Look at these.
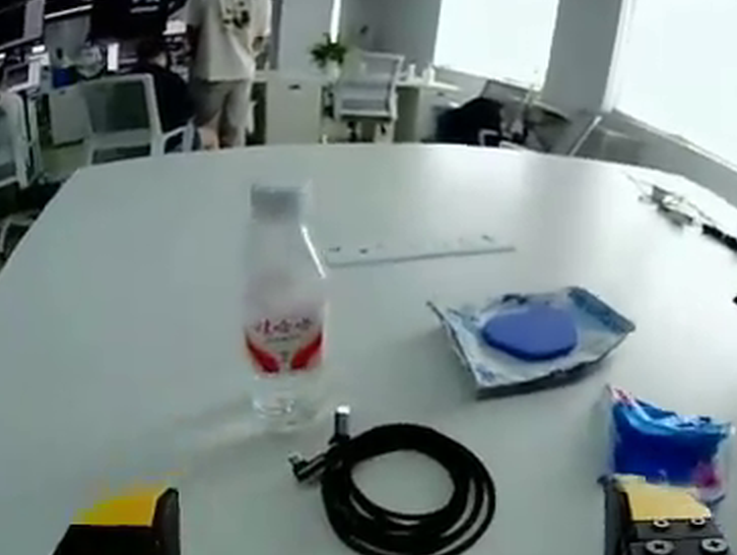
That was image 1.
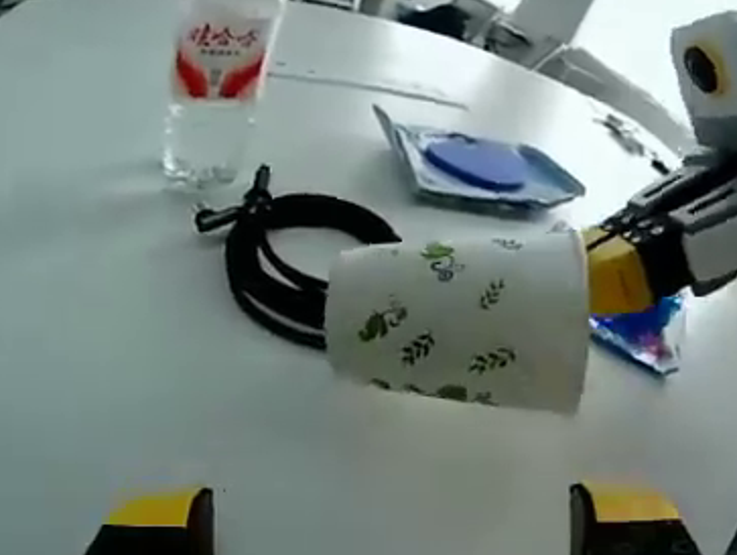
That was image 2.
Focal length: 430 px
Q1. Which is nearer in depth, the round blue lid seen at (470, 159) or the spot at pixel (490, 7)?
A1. the round blue lid seen at (470, 159)

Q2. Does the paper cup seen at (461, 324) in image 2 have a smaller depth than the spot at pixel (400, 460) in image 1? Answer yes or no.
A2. yes

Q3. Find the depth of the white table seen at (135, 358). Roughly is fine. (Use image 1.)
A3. roughly 34 cm

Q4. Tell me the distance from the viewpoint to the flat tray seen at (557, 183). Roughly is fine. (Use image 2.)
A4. roughly 41 cm

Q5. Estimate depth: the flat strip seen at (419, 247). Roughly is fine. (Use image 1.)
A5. roughly 57 cm

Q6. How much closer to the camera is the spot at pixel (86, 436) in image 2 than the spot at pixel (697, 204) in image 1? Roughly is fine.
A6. 104 cm

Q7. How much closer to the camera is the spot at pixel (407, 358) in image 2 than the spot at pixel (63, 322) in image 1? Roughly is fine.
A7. 23 cm

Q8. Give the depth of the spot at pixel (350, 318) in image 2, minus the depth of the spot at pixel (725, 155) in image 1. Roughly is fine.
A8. -158 cm

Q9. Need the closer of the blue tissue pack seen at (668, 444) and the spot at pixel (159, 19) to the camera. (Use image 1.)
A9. the blue tissue pack seen at (668, 444)

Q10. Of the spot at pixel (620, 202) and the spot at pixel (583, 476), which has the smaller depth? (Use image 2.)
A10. the spot at pixel (583, 476)

